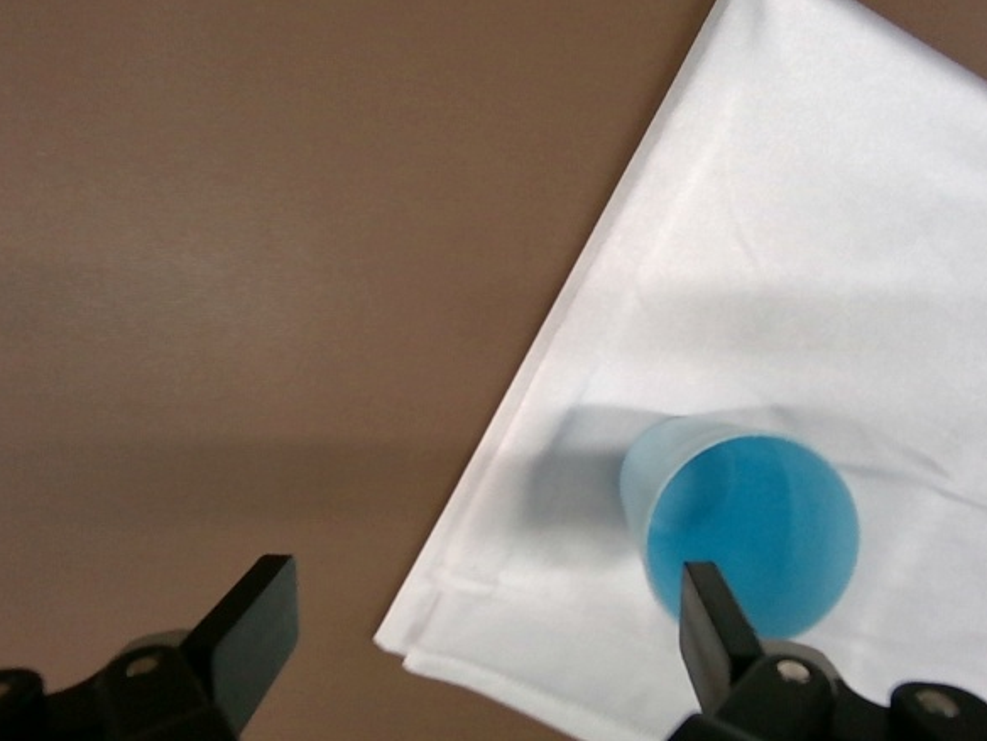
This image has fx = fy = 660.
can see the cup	1
